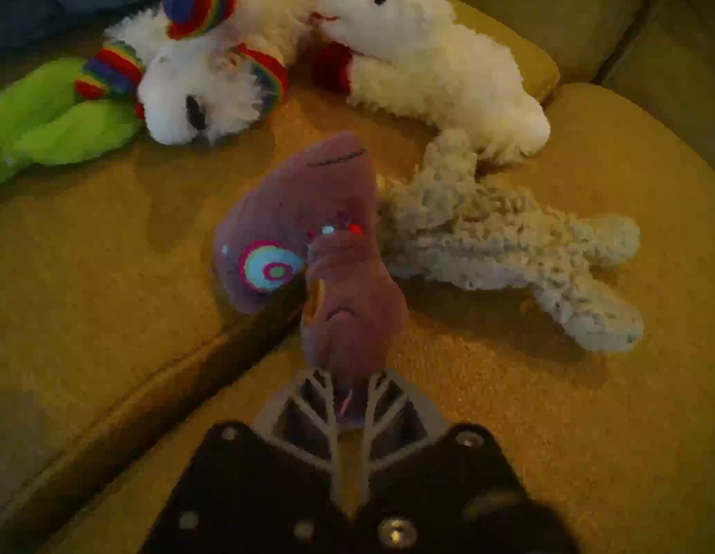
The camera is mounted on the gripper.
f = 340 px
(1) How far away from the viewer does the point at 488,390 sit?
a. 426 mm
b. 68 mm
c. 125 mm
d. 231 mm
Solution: c
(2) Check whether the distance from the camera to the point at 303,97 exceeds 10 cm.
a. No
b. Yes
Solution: b
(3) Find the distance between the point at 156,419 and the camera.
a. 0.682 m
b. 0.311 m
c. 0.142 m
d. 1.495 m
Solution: c
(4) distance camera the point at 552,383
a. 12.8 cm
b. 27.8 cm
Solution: a
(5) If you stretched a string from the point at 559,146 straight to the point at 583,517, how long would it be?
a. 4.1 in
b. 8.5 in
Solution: b
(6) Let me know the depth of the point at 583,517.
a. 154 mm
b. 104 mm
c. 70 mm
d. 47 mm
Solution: b
